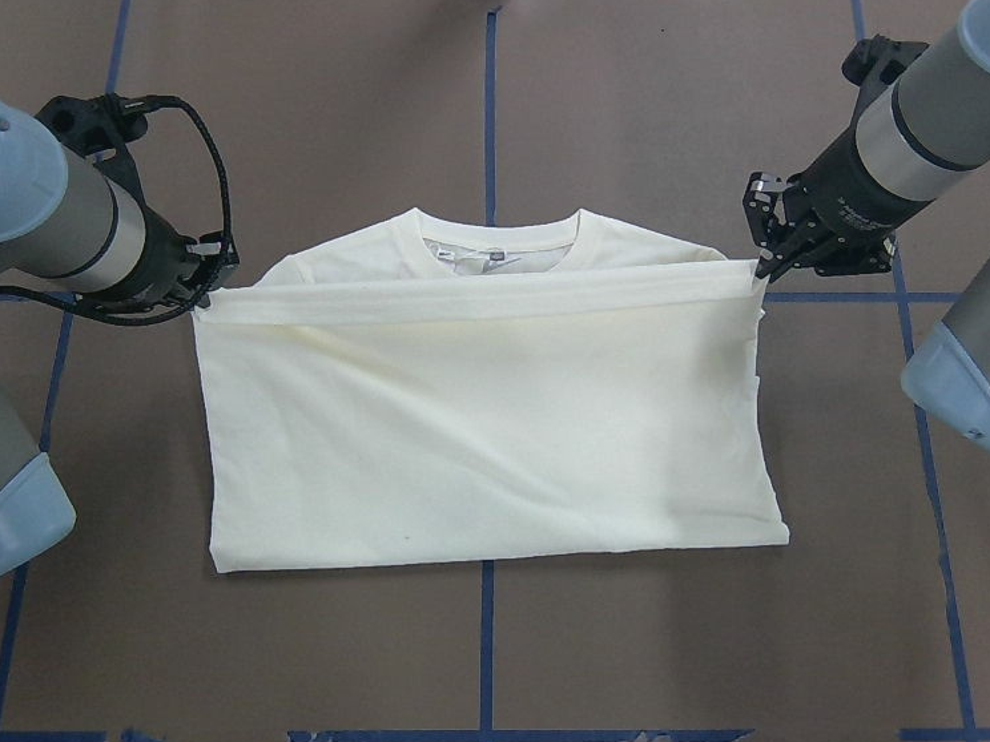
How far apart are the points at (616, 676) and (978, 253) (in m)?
0.56
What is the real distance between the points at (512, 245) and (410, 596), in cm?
35.2
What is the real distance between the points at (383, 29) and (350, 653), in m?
0.66
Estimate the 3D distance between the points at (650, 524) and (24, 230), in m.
0.53
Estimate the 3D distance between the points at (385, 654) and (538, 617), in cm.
13.2
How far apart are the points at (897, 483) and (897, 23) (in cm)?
53.2
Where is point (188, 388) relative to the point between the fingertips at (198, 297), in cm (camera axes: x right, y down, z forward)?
-3.5, 7.6, 7.4
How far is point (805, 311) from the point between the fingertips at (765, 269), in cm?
13.3
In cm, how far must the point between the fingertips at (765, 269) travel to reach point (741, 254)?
14.0
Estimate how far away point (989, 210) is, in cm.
93.8
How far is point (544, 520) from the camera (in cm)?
79.5
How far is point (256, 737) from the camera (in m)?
0.76
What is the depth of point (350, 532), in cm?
79.9
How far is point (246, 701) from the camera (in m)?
0.76
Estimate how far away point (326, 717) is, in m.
0.76
